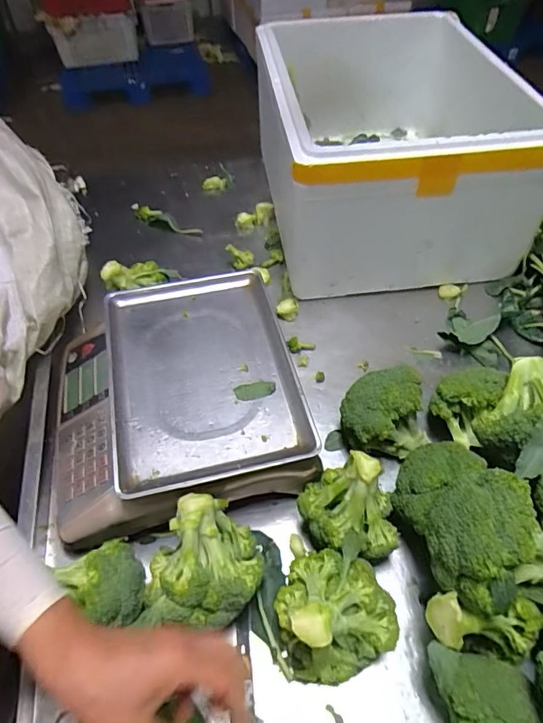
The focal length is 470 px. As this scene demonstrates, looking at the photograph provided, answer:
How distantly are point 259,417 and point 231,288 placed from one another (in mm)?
233

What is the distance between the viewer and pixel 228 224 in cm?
103.2

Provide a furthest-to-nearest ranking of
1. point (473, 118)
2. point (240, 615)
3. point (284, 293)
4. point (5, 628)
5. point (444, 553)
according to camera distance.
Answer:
point (473, 118) → point (284, 293) → point (240, 615) → point (444, 553) → point (5, 628)

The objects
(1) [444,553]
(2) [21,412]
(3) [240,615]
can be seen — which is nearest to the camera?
(1) [444,553]

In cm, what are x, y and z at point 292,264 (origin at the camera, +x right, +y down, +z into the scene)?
(3.7, -17.0, 81.7)

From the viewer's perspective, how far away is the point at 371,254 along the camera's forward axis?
79.8 centimetres

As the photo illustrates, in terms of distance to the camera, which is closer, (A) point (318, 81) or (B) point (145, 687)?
(B) point (145, 687)

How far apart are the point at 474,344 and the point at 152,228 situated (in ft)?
2.236

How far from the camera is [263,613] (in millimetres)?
542

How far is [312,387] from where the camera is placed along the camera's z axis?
0.750m

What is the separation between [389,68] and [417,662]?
111.2 centimetres

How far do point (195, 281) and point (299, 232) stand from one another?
0.622ft

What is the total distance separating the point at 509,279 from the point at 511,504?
563 millimetres

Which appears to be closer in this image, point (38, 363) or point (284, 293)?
point (38, 363)

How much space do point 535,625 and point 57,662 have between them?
43.3cm

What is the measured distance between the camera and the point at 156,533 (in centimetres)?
60.5

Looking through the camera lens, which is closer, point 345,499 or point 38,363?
point 345,499

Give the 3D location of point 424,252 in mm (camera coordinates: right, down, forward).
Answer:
(261, -186, 796)

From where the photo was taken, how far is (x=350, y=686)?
1.677 feet

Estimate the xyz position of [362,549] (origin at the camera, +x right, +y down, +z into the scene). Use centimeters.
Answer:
(10.2, 21.3, 52.8)

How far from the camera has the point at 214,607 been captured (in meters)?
0.469

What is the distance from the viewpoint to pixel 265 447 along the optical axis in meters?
0.574

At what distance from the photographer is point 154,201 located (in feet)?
3.599
